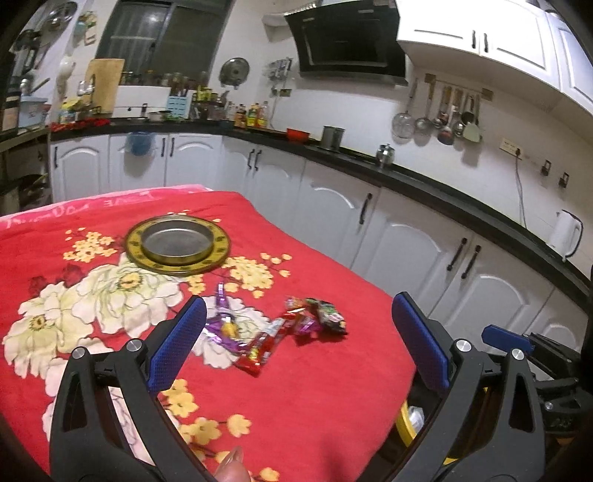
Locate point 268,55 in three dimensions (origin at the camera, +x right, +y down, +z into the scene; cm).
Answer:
(-28.3, -184.9, 179.3)

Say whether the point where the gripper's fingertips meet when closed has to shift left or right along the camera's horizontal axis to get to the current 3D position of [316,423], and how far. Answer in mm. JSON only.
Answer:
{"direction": "right", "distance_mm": 20}

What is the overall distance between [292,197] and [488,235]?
0.892 meters

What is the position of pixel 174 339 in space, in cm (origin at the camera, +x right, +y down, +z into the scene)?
(-4.9, 4.1, 7.5)

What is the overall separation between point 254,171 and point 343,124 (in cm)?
71.4

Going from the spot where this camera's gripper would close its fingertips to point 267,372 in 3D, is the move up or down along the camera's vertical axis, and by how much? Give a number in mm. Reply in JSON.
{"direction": "down", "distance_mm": 111}

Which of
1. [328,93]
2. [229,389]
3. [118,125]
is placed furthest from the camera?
[328,93]

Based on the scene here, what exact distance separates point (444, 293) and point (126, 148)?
1.767 metres

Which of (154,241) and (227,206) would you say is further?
(227,206)

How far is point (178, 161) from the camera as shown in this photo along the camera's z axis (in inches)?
52.62

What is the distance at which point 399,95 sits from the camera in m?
1.123

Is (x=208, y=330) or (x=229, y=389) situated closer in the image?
(x=229, y=389)

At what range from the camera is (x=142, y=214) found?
1.381ft

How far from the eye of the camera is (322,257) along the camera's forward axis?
0.462m

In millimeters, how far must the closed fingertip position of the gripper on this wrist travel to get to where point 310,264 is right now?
296

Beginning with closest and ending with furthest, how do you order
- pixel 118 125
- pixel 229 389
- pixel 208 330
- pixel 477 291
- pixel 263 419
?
pixel 263 419
pixel 229 389
pixel 208 330
pixel 477 291
pixel 118 125

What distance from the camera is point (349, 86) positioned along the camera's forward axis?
1.342m

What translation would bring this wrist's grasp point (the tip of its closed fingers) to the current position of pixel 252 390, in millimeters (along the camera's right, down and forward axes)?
(-44, 119, 57)

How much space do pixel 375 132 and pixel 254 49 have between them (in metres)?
1.580

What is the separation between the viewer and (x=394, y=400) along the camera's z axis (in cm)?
20.4

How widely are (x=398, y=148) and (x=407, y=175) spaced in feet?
0.597

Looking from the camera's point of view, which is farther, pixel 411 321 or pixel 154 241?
pixel 154 241

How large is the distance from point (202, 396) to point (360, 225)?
32.81 inches

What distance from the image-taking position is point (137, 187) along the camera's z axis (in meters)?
1.200

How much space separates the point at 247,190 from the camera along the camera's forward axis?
139.3 cm

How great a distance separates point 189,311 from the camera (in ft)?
0.305

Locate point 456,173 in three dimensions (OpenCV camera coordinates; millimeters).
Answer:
(890, -348, 1013)
